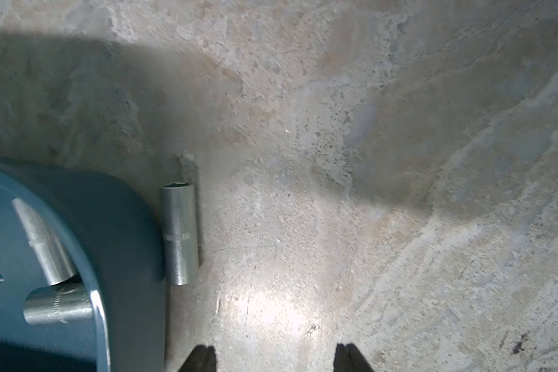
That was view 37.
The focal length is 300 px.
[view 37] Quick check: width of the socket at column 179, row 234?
16 mm
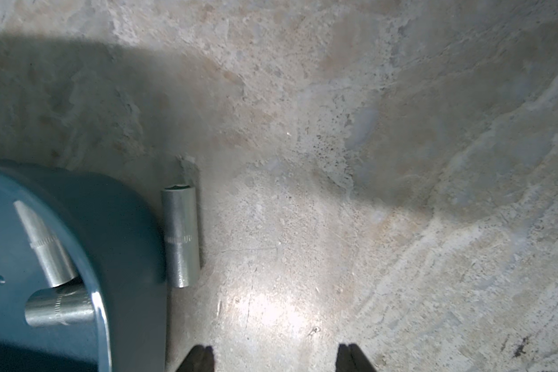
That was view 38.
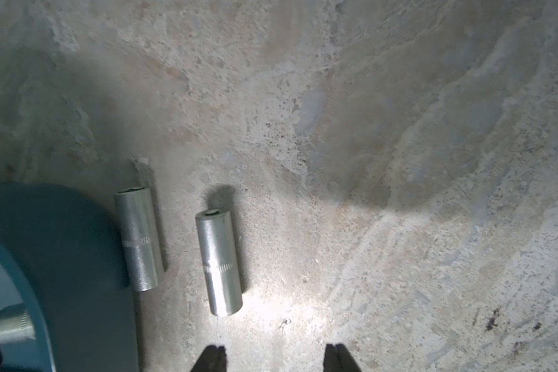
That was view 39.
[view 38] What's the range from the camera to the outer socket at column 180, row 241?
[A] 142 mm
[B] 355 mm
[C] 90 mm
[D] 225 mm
[A]
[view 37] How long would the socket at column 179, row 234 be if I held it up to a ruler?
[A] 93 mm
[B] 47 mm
[B]
